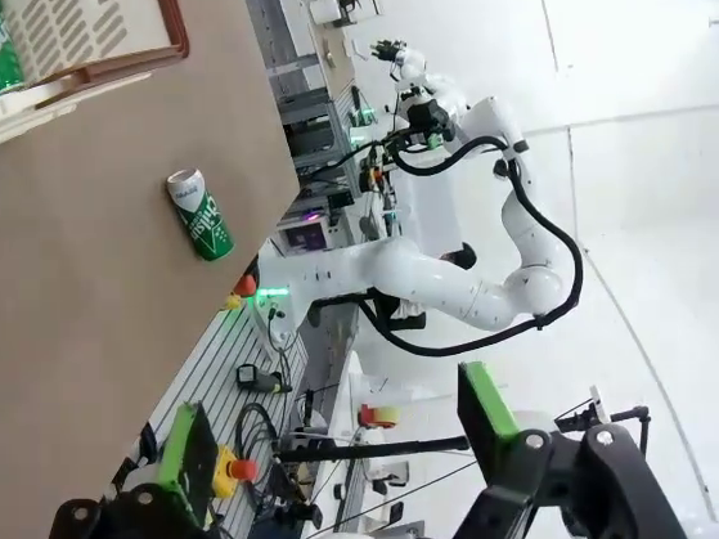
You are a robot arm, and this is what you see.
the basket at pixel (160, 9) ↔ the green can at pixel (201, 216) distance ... 36.9 cm
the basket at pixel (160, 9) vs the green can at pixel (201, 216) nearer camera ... The basket
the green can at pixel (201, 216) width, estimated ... 5.6 cm
